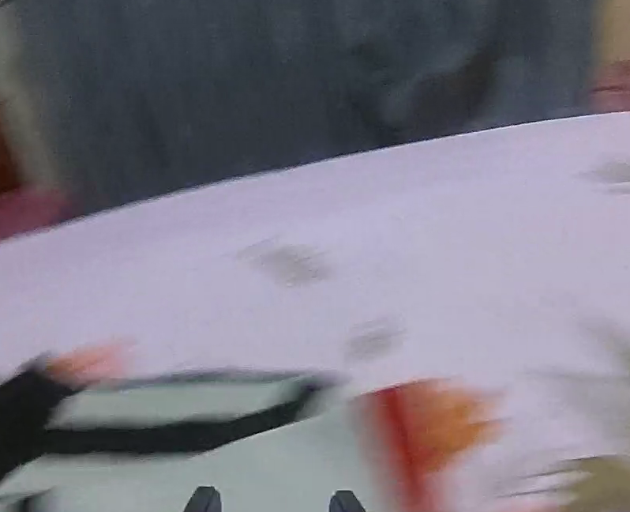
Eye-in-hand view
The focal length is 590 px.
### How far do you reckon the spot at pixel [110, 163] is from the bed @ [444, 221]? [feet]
About 4.4 feet, straight-line.

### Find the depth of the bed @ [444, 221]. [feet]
Roughly 1.1 feet from the viewpoint.

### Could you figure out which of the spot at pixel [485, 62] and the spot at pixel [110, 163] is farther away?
The spot at pixel [110, 163].

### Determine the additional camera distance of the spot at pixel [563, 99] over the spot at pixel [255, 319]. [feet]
The gap is 3.3 feet.

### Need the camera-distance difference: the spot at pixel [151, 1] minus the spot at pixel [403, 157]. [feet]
By about 2.9 feet.

